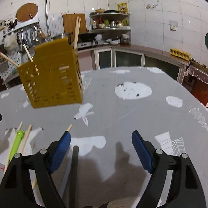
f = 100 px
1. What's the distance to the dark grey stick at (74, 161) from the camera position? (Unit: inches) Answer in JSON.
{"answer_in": 5.1}
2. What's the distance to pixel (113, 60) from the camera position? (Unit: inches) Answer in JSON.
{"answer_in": 56.8}
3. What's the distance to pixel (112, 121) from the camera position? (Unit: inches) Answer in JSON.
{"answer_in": 7.5}
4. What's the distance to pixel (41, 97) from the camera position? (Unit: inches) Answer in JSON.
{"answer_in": 8.6}
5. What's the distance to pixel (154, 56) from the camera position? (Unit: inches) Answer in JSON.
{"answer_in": 36.3}
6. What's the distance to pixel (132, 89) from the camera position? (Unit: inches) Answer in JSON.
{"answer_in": 10.9}
